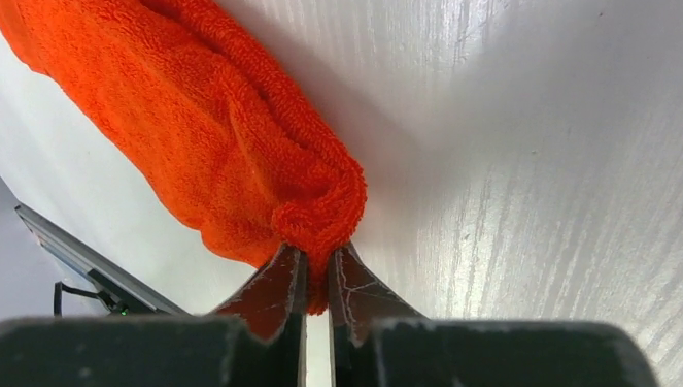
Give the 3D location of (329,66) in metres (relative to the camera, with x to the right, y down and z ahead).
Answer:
(-0.004, -0.039, 0.138)

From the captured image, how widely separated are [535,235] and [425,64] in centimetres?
5.9

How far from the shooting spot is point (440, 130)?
12.8 centimetres

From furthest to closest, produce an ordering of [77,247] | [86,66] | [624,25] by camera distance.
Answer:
[77,247]
[86,66]
[624,25]

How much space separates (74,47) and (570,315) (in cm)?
21.9

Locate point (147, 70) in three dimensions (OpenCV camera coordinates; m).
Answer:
(-0.071, -0.045, 0.160)

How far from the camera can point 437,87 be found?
4.74 inches

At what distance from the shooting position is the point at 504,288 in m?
0.151

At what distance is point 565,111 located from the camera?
0.345 ft

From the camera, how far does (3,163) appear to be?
0.507 m

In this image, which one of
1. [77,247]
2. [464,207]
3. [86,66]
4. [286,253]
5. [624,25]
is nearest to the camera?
[624,25]

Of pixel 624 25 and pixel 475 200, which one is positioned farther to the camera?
pixel 475 200

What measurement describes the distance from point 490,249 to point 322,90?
74 millimetres

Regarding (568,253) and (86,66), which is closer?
(568,253)

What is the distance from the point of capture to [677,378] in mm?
133

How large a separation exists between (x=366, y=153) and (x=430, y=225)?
1.30 inches

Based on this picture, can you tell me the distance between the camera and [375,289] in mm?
93

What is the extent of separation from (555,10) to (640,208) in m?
0.052

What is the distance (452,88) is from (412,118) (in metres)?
0.017

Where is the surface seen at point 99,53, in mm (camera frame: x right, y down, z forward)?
(-101, -58, 179)

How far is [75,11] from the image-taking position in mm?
164

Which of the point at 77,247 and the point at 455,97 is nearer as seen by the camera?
the point at 455,97

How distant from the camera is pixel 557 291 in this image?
0.456 ft
